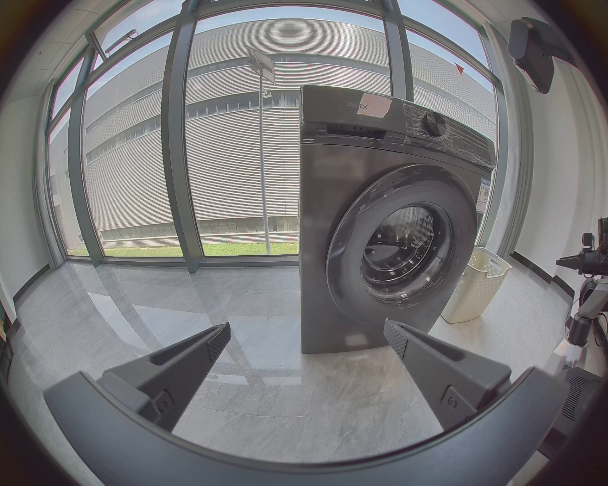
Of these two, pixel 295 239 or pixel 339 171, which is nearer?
pixel 339 171

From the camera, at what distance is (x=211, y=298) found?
2.857 feet

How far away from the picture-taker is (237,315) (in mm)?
768

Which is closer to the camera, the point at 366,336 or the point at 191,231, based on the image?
the point at 366,336

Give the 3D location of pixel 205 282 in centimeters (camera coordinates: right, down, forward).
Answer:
(-66.5, 27.3, 100.4)

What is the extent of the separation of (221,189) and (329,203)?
96.1cm

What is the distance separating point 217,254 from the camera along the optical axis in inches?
48.42

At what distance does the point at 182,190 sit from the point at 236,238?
512mm

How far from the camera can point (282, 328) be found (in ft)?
2.331

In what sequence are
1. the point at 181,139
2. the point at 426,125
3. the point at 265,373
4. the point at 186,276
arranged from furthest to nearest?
1. the point at 186,276
2. the point at 181,139
3. the point at 265,373
4. the point at 426,125

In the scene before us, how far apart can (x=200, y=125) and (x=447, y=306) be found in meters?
1.823

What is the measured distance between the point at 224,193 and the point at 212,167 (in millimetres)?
192

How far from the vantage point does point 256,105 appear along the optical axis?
0.808 m

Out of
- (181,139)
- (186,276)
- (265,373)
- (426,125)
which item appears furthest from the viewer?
(186,276)

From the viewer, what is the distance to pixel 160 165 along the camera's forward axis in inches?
33.94

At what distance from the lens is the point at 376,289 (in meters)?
0.476

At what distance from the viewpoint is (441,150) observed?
10.81 inches

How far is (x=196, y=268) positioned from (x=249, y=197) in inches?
26.45

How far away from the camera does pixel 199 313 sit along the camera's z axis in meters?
0.755

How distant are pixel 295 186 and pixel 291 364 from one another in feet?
3.222

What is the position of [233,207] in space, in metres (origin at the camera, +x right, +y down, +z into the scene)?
(-0.486, -0.243, 1.083)

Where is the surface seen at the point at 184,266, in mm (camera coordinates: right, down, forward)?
(-963, 196, 1149)

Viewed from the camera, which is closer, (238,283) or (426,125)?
(426,125)
